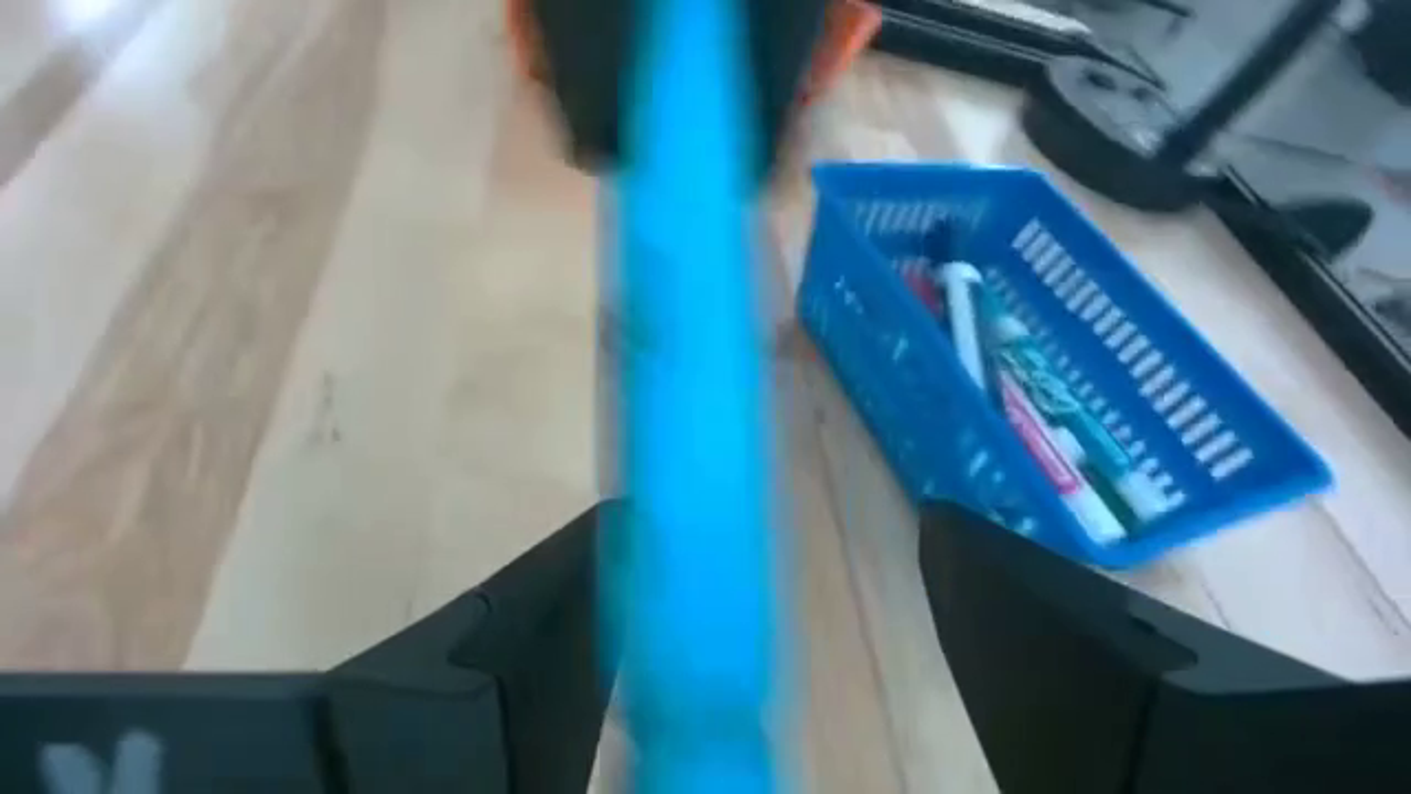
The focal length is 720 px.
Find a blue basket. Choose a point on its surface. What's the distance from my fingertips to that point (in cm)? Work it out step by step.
Where the fingertips would meet: at (782, 523), depth ≈ 10.9 cm
Blue basket: at (1226, 459), depth ≈ 23.4 cm
Ahead = object depth − fingertip depth = 23.4 − 10.9 = 12.5 cm
Right of the fingertips ≈ 15.9 cm
Down from the fingertips ≈ 0.1 cm
Straight-line distance = √(ahead² + right² + down²) = √(12.5² + 15.9² + 0.1²) = 20.2 cm
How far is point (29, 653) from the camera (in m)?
0.14
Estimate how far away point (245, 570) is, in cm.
16.6
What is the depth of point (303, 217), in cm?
23.7
